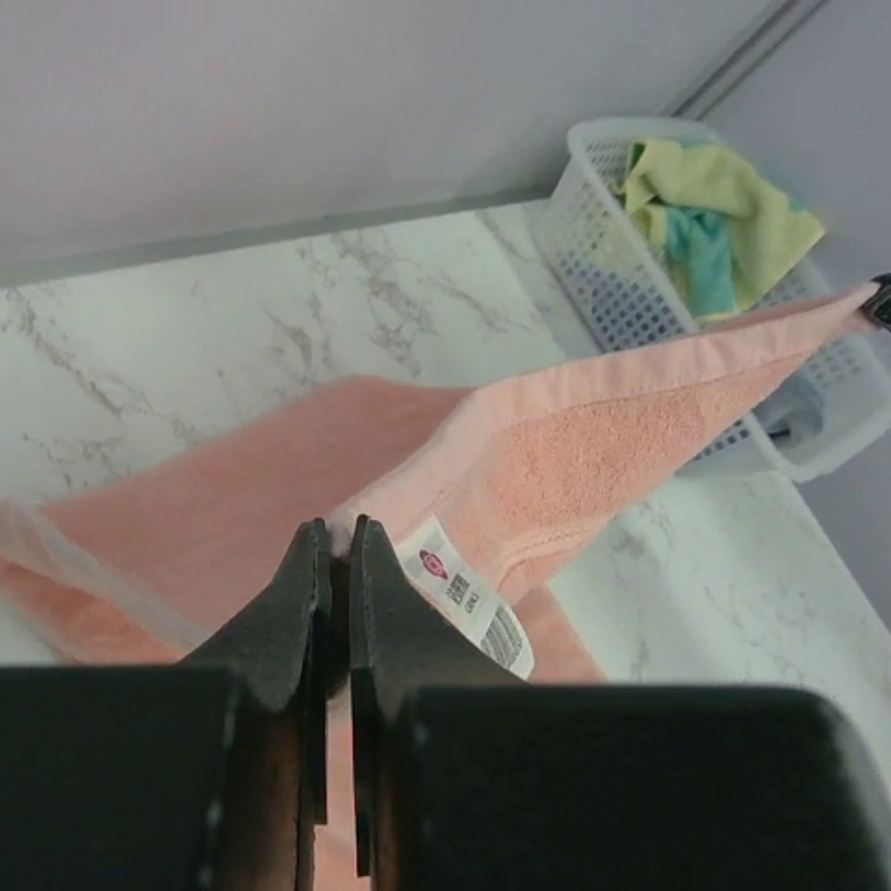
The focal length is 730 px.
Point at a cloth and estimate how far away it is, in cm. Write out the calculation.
Pixel: (730, 232)
Edge pixels: (632, 144), (773, 285)
Size in the image = sqrt((773 - 632)**2 + (285 - 144)**2) = 199 px
Actual size ~ 19.9 cm
Distance = focal length * actual size / size in the image = 730 * 19.9 / 199 = 73.0 cm
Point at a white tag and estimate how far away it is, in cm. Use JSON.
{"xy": [440, 574], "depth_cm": 18.5}
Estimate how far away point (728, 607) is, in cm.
60.7
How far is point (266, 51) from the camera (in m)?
0.40
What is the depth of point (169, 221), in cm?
49.9
